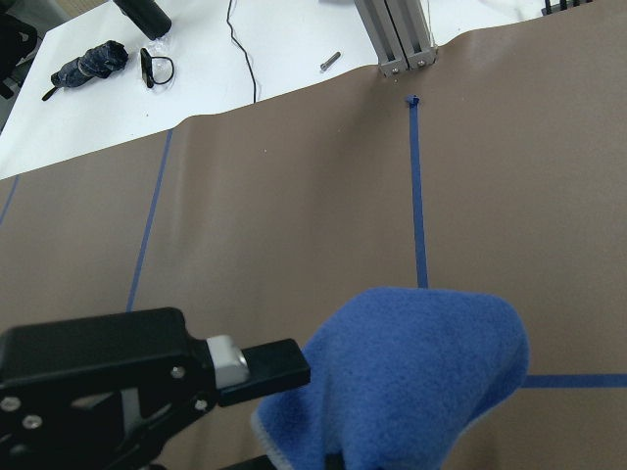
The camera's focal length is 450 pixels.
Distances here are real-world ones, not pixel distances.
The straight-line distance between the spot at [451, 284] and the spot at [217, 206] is 333 millimeters.
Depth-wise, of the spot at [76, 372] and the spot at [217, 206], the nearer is the spot at [76, 372].
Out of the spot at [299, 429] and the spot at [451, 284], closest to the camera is the spot at [299, 429].
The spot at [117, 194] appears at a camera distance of 734 millimeters.
